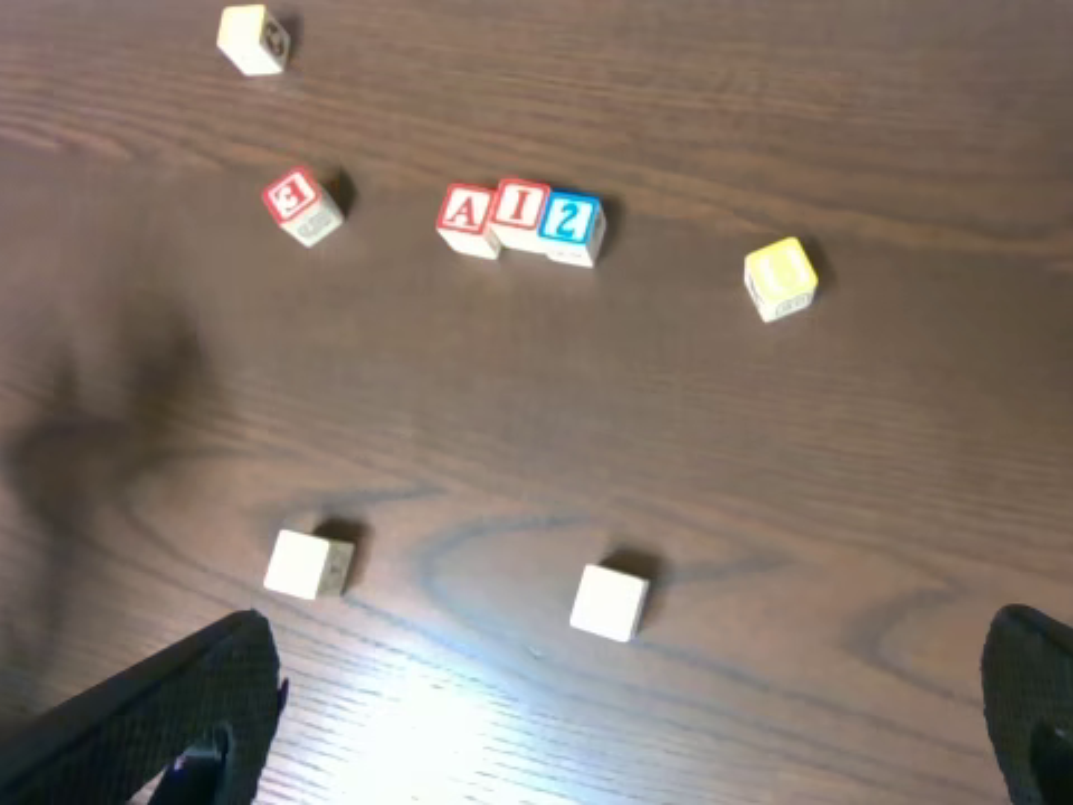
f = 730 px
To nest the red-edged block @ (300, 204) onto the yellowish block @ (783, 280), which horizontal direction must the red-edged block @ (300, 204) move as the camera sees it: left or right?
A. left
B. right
B. right
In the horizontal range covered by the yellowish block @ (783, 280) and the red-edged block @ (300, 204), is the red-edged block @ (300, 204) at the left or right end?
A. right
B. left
B. left
